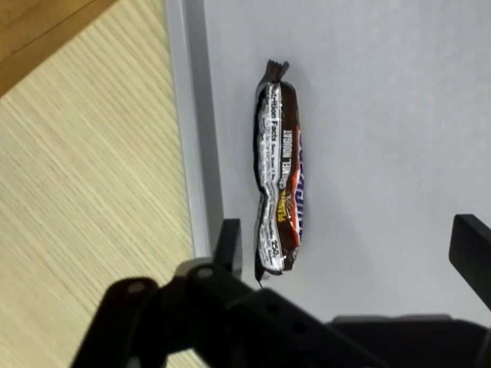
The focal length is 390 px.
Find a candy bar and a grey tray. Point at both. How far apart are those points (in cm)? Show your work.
Candy bar: pixel (277, 176), depth ≈ 23.3 cm
Grey tray: pixel (419, 117), depth ≈ 25.2 cm
Gap in the image plane ≈ 9.9 cm
Depth gap = 25.2 - 23.3 = 1.9 cm
Straight-line distance = √(gap in the image plane² + depth gap²) = √(9.9² + 1.9²) = 10.1 cm
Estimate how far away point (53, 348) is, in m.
0.29
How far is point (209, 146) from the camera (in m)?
0.25
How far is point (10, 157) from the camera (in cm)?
25.7
